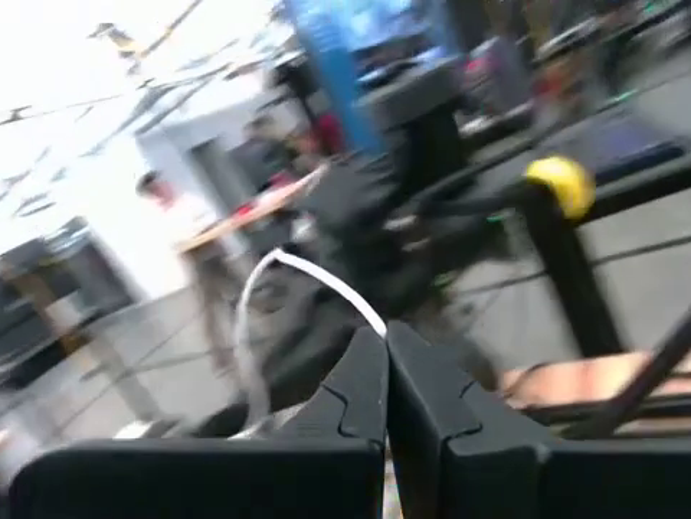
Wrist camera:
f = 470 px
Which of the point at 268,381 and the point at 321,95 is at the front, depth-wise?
The point at 268,381.

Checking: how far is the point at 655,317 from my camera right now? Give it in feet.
5.9 ft.

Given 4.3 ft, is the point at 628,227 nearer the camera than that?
No.

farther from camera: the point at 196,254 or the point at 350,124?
The point at 196,254.

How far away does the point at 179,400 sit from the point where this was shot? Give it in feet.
11.2 ft.

